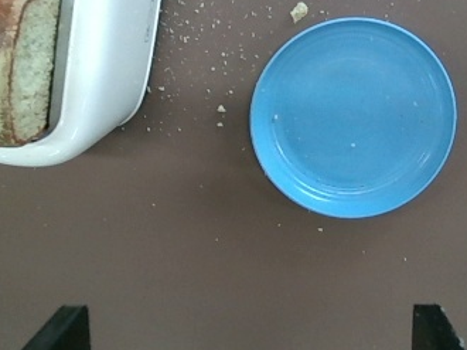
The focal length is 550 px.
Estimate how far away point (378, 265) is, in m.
0.58
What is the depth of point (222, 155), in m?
0.56
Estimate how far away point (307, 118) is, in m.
0.54
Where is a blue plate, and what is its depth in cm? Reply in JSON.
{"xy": [354, 104], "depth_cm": 54.0}
